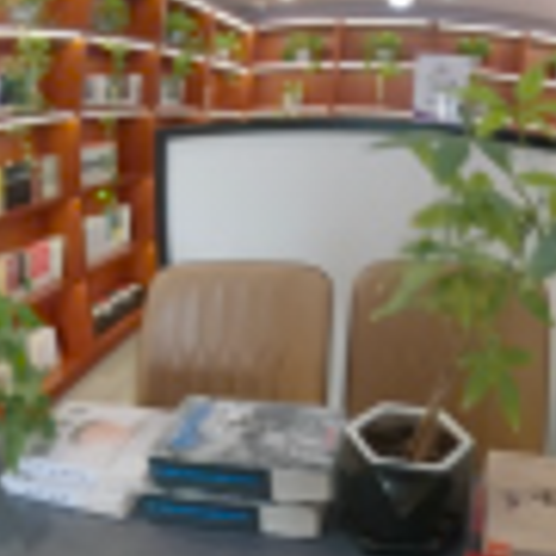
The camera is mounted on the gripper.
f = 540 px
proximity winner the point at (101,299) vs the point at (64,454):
the point at (64,454)
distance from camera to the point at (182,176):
1.67 m
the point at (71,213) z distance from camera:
2.69 m
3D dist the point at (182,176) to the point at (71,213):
1.29 m
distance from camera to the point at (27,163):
2.38 m
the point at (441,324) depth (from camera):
1.03 m
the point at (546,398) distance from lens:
0.96 m
